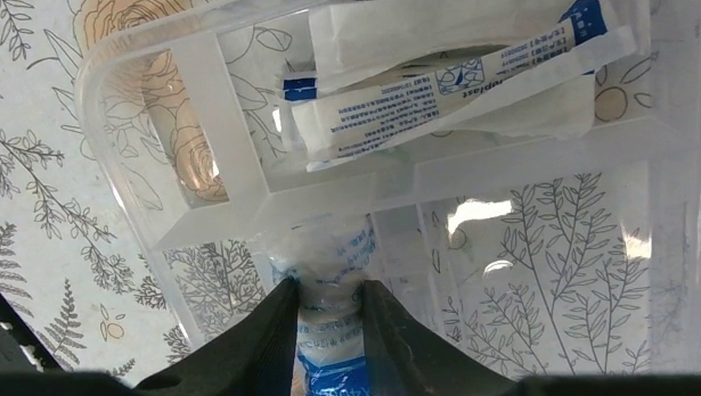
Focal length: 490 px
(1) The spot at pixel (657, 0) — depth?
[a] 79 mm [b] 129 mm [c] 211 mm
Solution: b
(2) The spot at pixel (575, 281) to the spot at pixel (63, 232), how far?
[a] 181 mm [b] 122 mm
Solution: a
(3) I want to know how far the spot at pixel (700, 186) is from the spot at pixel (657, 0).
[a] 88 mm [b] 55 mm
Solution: b
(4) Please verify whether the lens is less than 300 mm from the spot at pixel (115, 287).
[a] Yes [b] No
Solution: a
